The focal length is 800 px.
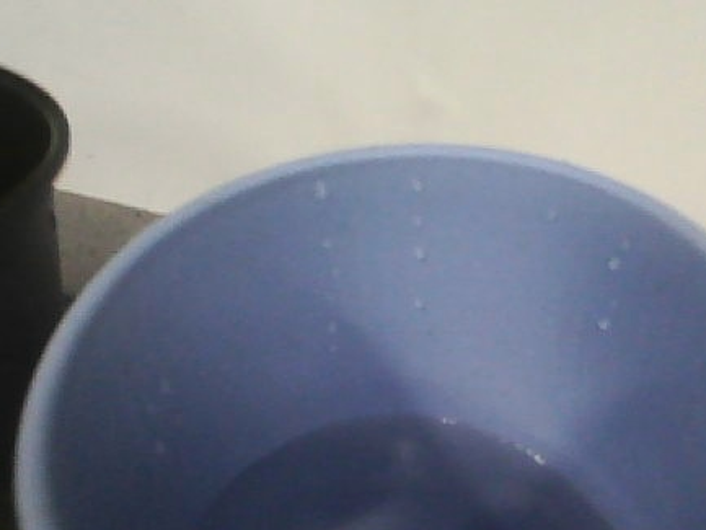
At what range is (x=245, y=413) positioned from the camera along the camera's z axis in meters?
0.104

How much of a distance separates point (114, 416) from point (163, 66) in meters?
0.410

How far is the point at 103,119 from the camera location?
496 millimetres

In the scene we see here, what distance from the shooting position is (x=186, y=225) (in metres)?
0.103

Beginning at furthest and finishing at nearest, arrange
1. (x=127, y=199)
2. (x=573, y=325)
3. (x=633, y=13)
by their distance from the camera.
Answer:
(x=127, y=199)
(x=633, y=13)
(x=573, y=325)

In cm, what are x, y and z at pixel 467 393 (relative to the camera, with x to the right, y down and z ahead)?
(1.8, 2.0, 12.6)

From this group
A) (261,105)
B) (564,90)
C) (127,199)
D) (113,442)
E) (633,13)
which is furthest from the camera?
(127,199)

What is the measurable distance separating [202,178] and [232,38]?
9.1cm

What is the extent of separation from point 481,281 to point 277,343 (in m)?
0.035

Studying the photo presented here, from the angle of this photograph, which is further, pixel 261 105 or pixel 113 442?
pixel 261 105

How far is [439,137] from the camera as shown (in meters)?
0.443

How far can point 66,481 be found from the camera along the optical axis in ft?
0.263

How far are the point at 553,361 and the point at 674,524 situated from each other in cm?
4.2

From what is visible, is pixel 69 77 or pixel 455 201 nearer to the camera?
pixel 455 201

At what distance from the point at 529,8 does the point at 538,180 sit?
300 millimetres

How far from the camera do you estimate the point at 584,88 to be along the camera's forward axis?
0.407 meters

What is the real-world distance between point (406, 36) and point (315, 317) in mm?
330

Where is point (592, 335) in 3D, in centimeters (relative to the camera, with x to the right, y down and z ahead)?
(3.4, 1.0, 11.1)

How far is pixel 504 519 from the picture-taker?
0.121 metres

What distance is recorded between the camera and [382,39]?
0.426m

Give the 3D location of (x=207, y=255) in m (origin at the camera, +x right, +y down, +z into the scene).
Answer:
(-0.018, -0.001, 0.104)

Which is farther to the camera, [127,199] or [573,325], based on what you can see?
[127,199]

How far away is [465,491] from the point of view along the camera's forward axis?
0.124 m
